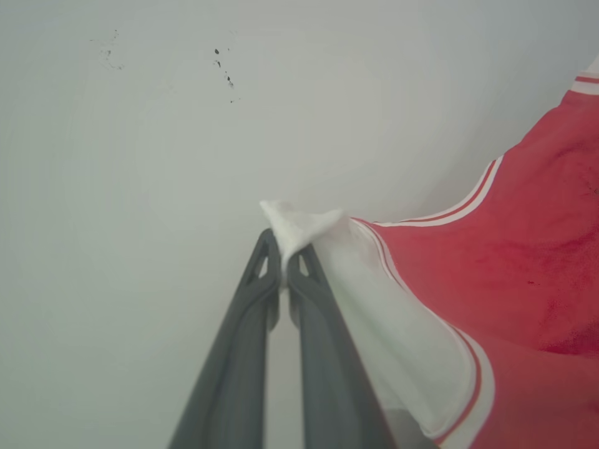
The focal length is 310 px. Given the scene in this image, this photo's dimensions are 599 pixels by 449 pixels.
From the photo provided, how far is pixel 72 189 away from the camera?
30.4 centimetres

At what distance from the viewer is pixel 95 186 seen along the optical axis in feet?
1.023

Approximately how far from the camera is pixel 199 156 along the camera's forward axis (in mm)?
369

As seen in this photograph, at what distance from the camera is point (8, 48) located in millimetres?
257

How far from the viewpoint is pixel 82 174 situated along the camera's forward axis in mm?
304
